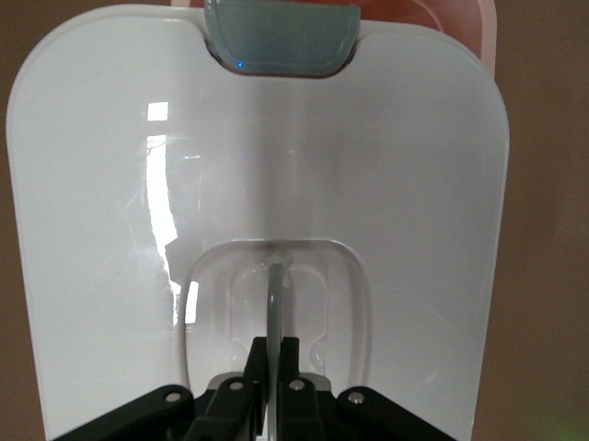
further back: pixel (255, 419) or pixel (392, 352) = pixel (392, 352)
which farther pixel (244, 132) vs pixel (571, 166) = pixel (571, 166)
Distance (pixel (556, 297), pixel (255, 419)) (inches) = 17.9
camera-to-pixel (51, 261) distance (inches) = 6.8
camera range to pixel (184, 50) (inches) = 6.3
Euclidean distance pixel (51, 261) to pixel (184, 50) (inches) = 4.7
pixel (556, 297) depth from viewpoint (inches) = 17.0
